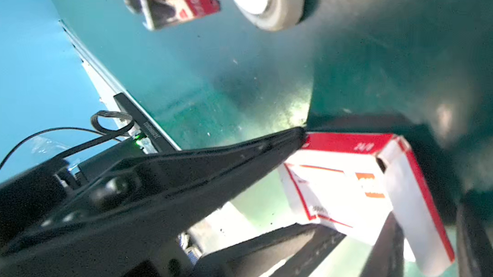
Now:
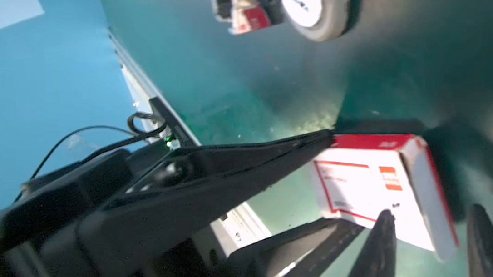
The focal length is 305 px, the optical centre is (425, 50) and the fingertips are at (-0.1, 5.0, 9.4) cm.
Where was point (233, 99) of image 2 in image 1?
[196, 95]
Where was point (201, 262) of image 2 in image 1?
out of view
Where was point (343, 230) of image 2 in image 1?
[321, 238]
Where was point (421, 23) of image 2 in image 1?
[392, 4]
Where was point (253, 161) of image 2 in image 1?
[211, 171]
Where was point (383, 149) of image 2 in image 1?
[358, 152]
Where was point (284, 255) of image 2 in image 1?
[256, 264]
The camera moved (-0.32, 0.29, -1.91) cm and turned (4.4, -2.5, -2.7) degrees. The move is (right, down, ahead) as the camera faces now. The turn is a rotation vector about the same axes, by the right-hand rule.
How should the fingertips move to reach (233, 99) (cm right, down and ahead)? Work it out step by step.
Match in image 1: (196, 95)
Lens distortion: small
Without the rotation = (196, 95) rotated by (-4.4, 2.5, 2.7) degrees = (211, 107)
Parallax in x = 211 - 233 = -22 px
Pixels from centre = 211 - 425 = -214 px
Depth = (focal length * move right - pixels from centre * move ahead) / parallax = (305 * (-0.32) - (-214) * (-1.91)) / (-22) = (-97.6 - 408.74) / (-22) = -506.34 / (-22) = 23.0 cm
Right of the camera ~ -14.5 cm
Down from the camera ~ 3.5 cm
From the fingertips = (right, down, depth) - fingertips = (-14.5, 3.5, 23.0) - (-0.1, 5.0, 9.4) = (-14.4, -1.5, 13.6) cm
Would closing now pinch that exact spot? no
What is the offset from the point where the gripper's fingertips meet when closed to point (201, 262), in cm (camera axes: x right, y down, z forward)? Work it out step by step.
Match in image 1: out of view, so can't triangulate
Estimated depth ~ 13.3 cm
Right of the camera ~ -9.8 cm
Down from the camera ~ 8.7 cm
From the fingertips = (right, down, depth) - fingertips = (-9.8, 8.7, 13.3) - (-0.1, 5.0, 9.4) = (-9.7, 3.7, 3.9) cm
Would closing now pinch that exact spot? no
